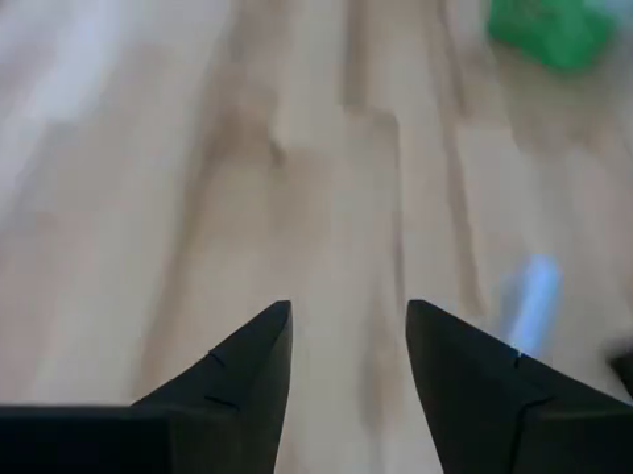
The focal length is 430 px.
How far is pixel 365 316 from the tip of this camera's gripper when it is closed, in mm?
122

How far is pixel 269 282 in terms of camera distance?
0.234 metres

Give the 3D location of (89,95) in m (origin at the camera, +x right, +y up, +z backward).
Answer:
(-0.164, 0.102, -0.305)

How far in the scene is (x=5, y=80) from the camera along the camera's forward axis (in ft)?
1.005

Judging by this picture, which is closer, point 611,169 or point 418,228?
point 418,228

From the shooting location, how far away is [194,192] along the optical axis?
0.264m

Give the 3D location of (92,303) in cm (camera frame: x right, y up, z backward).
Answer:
(-11.6, -3.4, -21.9)

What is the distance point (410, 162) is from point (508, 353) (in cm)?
23.3

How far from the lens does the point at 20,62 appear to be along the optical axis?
0.318 meters

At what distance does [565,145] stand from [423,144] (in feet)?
0.356

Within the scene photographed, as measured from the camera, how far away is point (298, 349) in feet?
0.706

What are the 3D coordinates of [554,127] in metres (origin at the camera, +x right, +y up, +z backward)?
(0.182, 0.084, -0.327)

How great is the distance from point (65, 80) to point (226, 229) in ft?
0.599

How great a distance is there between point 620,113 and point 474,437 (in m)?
0.373

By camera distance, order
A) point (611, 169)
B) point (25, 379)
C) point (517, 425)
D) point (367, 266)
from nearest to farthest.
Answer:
1. point (517, 425)
2. point (25, 379)
3. point (367, 266)
4. point (611, 169)

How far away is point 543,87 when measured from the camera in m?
0.354

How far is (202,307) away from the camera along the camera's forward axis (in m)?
0.223

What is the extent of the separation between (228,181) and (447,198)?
142mm

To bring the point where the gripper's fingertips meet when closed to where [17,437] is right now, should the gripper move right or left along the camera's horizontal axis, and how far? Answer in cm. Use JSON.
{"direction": "left", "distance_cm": 3.4}

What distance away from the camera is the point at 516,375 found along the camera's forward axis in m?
0.066

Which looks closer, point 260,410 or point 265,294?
point 260,410

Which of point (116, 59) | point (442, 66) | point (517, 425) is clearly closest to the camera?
point (517, 425)

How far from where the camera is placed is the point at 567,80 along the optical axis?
1.190 feet

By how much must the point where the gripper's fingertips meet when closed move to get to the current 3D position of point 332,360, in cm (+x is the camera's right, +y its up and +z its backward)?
(-0.1, -4.2, -10.4)

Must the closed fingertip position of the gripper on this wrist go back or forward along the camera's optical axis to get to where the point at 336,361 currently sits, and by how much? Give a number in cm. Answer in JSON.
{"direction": "forward", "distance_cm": 10.4}

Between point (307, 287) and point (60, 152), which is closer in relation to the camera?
point (307, 287)

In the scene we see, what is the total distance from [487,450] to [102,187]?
0.847 ft
